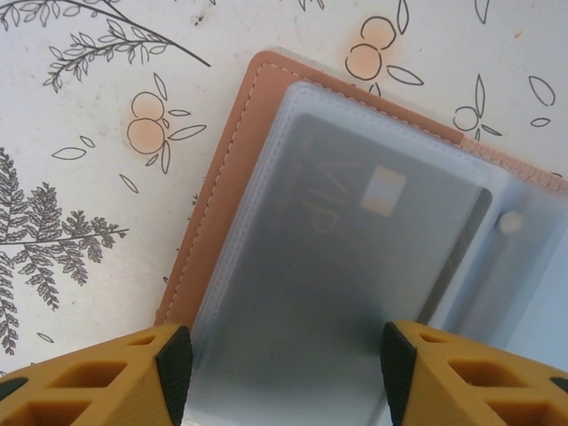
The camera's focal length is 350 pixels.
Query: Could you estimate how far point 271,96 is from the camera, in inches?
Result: 3.6 inches
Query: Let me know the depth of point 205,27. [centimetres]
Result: 9.0 centimetres
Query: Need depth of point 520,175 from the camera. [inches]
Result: 3.8 inches
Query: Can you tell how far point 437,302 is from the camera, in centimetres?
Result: 9.4 centimetres
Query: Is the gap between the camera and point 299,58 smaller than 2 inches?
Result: No
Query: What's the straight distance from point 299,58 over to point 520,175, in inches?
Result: 2.7 inches
